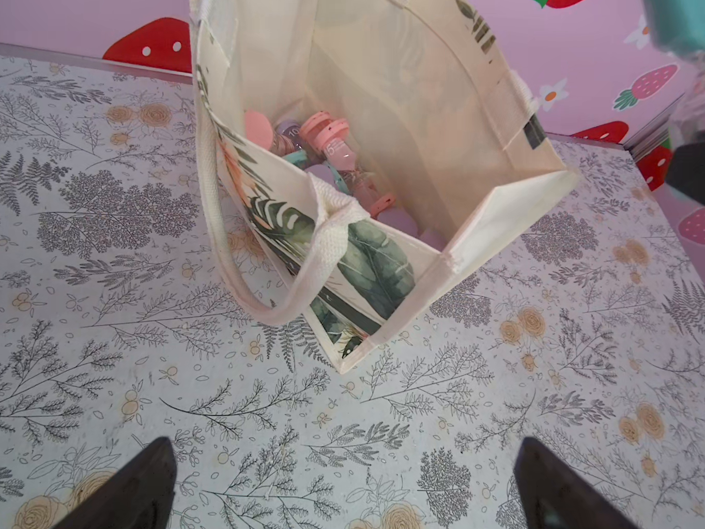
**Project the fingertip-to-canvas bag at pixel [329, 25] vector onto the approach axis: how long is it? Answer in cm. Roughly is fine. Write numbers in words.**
thirty-four centimetres

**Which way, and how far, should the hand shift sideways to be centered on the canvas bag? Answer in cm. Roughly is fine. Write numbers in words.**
two centimetres to the left

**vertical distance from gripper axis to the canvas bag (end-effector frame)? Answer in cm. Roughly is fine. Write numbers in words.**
twelve centimetres up

